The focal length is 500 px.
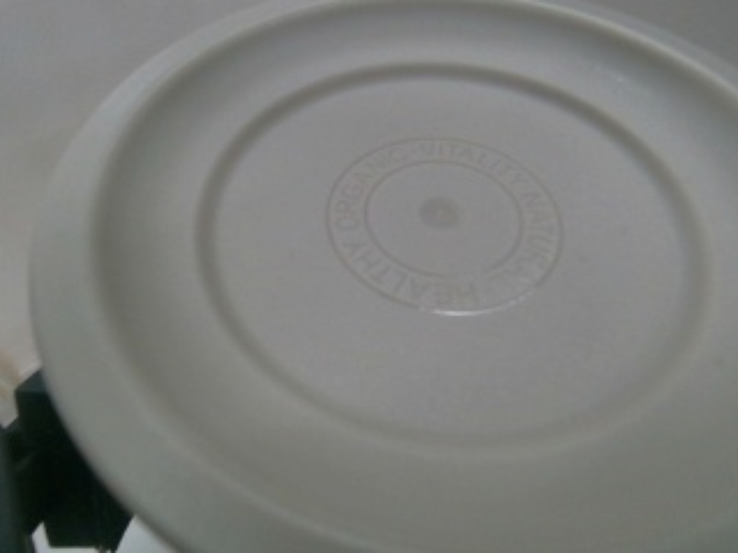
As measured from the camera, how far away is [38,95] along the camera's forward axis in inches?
4.13

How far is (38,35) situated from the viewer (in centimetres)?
9.9

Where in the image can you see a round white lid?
(439, 286)

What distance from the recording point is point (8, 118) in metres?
0.104

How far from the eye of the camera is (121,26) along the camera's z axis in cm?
9.7

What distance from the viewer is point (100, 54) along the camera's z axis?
8.9 centimetres

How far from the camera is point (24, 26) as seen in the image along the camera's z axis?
0.096m
